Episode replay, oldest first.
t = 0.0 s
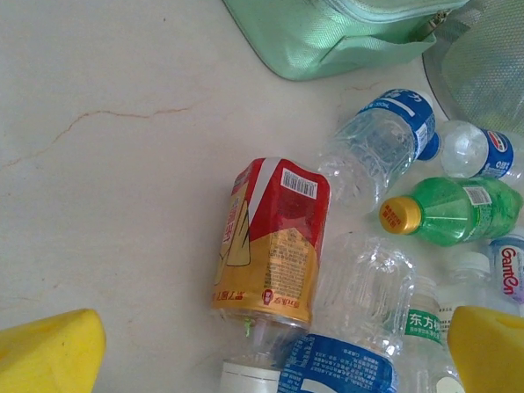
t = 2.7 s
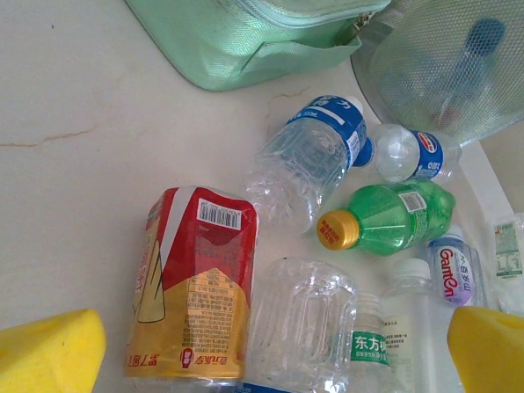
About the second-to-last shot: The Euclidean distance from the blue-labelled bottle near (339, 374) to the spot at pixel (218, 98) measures 0.205m.
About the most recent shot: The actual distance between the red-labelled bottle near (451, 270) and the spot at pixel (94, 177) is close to 0.302m.
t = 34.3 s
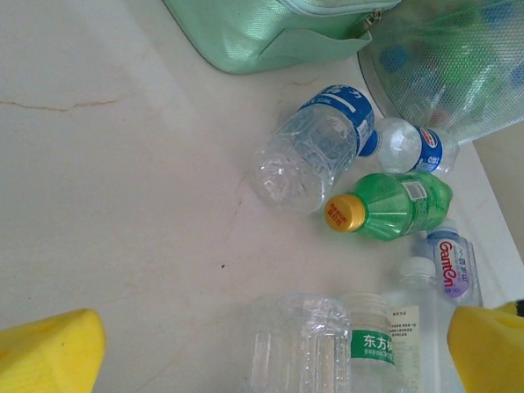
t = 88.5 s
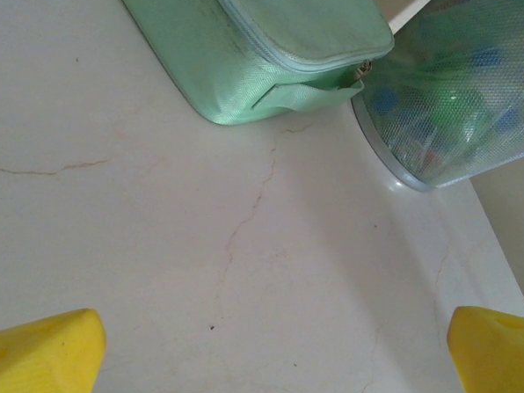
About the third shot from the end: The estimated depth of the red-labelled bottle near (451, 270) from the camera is 0.310m.
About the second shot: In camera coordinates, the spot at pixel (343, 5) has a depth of 0.287m.
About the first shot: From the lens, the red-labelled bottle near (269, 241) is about 0.184m away.
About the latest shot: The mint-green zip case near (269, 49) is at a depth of 0.232m.
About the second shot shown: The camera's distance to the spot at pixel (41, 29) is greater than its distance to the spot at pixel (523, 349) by 0.159m.
